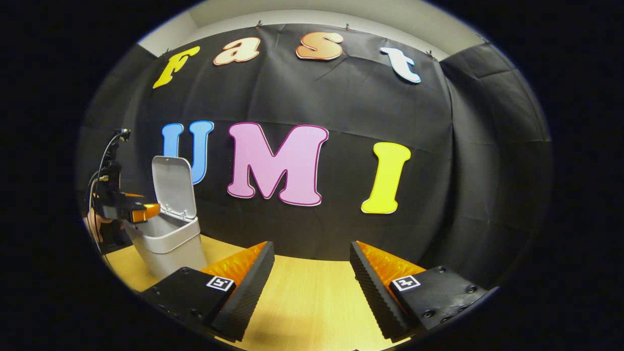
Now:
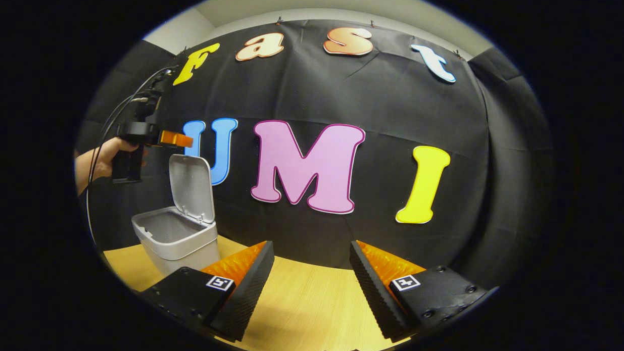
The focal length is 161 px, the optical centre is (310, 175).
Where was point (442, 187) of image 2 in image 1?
[404, 180]
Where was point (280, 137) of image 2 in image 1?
[253, 137]
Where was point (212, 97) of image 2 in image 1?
[190, 100]
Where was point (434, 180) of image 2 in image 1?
[395, 173]
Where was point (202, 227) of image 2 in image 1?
[185, 222]
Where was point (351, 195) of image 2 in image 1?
[318, 189]
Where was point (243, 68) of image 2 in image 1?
[220, 72]
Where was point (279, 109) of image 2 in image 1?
[252, 112]
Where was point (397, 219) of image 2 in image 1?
[363, 210]
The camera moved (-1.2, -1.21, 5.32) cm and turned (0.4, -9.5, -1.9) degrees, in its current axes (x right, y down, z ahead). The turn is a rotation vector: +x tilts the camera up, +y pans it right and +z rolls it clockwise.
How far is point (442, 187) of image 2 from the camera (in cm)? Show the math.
Match in image 1: (404, 180)
Lens distortion: too large to triangulate
Estimated depth ≈ 41.4 cm
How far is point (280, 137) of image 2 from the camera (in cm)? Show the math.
Match in image 1: (253, 137)
Lens distortion: too large to triangulate
Estimated depth ≈ 48.5 cm
